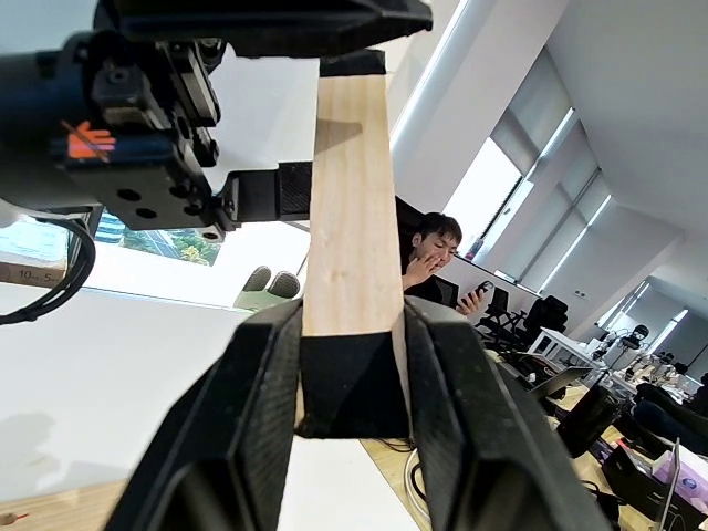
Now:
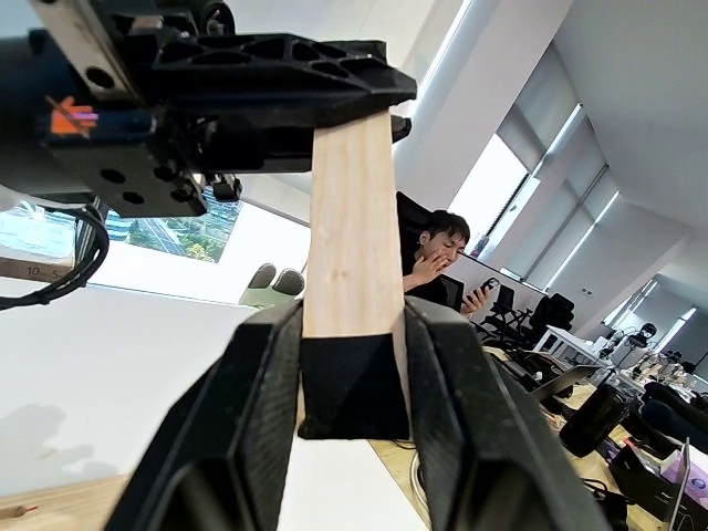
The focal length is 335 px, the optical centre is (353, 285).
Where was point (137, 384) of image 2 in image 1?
[129, 389]
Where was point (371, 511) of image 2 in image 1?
[364, 515]
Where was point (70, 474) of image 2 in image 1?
[61, 480]
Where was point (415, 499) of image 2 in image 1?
[408, 502]
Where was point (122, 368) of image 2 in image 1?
[114, 374]
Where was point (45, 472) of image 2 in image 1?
[37, 479]
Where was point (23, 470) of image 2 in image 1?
[14, 477]
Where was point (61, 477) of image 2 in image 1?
[52, 483]
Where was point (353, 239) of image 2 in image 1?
moved
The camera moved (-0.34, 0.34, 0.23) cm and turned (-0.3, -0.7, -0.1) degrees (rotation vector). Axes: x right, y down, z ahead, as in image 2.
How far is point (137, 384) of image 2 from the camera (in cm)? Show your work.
In image 1: (129, 389)
Lens distortion: small
Without the rotation = (129, 389) rotated by (0.3, 0.7, 0.1) degrees = (135, 386)
Shift in x = 135 - 137 = -2 px, too small to triangulate
Depth ≈ 43.6 cm
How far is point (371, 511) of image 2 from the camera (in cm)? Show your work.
In image 1: (364, 515)
Lens distortion: small
Without the rotation = (364, 515) rotated by (0.3, 0.7, 0.1) degrees = (368, 513)
Shift in x = 368 - 371 = -3 px, too small to triangulate
Depth ≈ 42.9 cm
